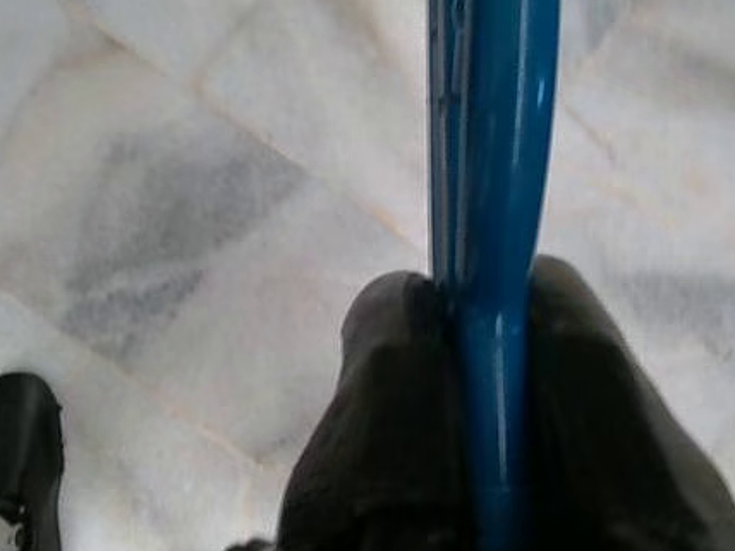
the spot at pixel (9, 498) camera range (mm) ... 538
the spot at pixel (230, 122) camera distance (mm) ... 635
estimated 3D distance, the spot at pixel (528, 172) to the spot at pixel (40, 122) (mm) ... 656
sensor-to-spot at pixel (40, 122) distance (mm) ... 632
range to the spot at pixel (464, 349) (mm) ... 71
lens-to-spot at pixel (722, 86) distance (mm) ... 653
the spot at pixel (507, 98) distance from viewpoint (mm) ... 67
